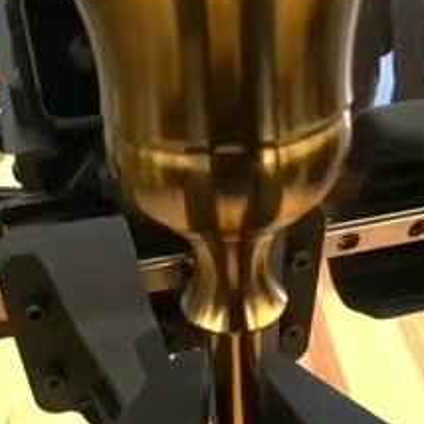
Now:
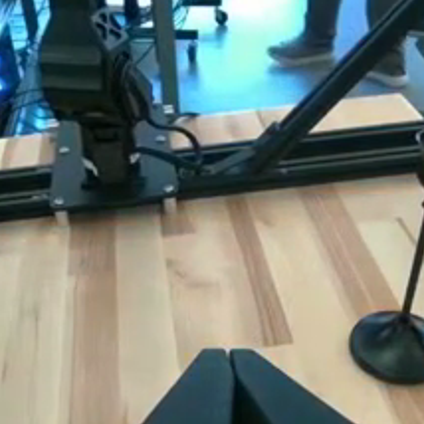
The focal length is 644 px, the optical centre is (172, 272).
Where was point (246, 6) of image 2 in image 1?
hidden
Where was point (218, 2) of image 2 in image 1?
hidden
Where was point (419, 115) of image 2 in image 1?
out of view
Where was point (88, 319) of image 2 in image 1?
hidden
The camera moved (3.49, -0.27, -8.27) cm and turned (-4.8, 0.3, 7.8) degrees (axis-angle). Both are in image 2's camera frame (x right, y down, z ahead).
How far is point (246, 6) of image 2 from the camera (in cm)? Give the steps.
Match in image 1: hidden, so can't triangulate
Estimated depth ≈ 362.0 cm
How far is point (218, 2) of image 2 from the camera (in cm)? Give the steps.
Match in image 1: hidden, so can't triangulate
Estimated depth ≈ 342.6 cm
